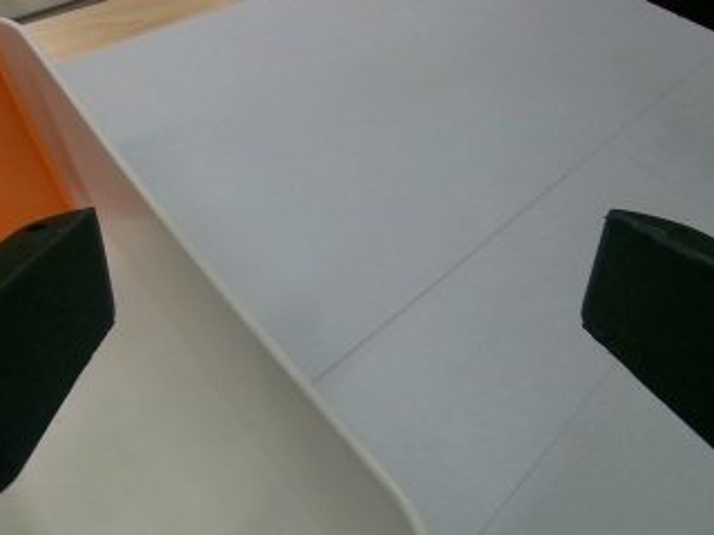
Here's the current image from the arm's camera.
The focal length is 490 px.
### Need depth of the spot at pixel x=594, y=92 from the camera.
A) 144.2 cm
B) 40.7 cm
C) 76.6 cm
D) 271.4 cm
B

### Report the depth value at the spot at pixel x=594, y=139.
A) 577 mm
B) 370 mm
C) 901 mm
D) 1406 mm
B

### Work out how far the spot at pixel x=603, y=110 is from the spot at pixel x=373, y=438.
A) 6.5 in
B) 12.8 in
B

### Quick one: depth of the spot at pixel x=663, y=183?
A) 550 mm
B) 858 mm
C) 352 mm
C

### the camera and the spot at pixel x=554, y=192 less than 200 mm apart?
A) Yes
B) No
B

